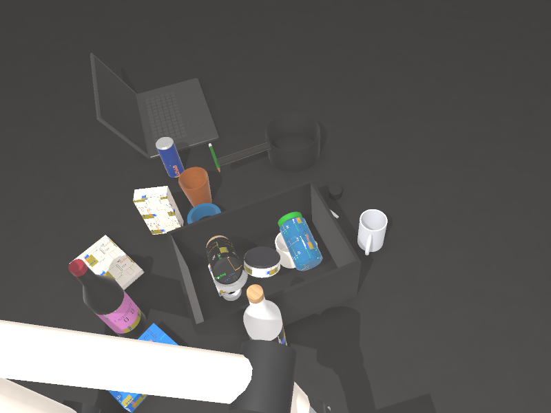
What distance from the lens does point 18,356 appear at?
43.9 centimetres

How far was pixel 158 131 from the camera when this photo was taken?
4.872ft

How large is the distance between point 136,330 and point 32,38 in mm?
1609

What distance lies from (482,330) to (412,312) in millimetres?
157

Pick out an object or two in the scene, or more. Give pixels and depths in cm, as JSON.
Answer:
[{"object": "laptop", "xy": [152, 112], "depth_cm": 154.9}, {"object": "book", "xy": [111, 262], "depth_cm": 117.4}, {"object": "box", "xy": [158, 209], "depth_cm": 114.6}, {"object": "can", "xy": [262, 262], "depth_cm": 97.9}]

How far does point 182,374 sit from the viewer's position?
0.48m

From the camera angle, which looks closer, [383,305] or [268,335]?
[268,335]

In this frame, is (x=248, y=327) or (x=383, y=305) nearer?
(x=248, y=327)

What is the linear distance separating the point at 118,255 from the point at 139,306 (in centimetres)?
17.0

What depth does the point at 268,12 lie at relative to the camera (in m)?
1.91

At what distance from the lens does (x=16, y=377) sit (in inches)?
17.54

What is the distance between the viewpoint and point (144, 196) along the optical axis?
111.4 cm

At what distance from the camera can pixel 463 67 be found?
5.127 feet

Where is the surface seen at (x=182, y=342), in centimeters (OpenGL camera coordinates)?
(-22.3, -32.8, -103.8)

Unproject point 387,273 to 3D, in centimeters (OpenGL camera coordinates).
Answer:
(28.5, -17.1, -109.8)

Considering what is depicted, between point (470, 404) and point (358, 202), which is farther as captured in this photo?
point (358, 202)

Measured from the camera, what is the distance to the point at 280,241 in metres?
1.13

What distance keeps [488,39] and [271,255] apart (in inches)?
50.85
